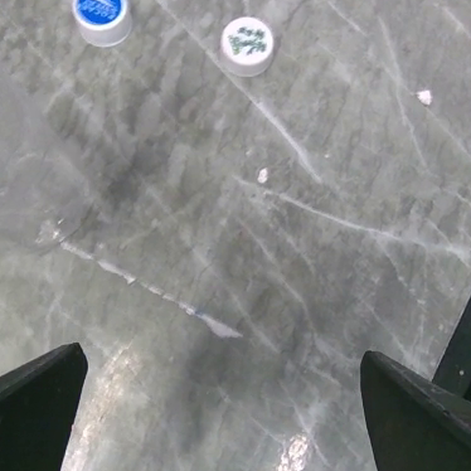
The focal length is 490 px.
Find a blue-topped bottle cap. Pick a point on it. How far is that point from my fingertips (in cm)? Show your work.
Where the fingertips would meet: pixel (220, 360), depth ≈ 14.9 cm
Blue-topped bottle cap: pixel (103, 18), depth ≈ 26.5 cm
Ahead = object depth − fingertip depth = 26.5 − 14.9 = 11.6 cm
Right of the fingertips ≈ -6.8 cm
Down from the fingertips ≈ -17.2 cm
Total distance = √(ahead² + right² + down²) = √(11.6² + (-6.8)² + (-17.2)²) = 21.8 cm
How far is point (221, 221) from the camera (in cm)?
27.2
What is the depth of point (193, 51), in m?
0.281
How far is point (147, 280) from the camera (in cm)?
26.7
